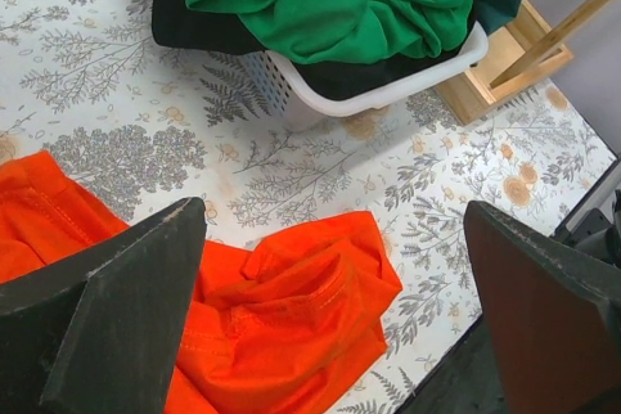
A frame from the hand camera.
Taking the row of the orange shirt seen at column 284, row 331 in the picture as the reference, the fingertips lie above it.
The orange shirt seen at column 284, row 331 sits 341mm from the camera.
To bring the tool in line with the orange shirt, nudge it left.
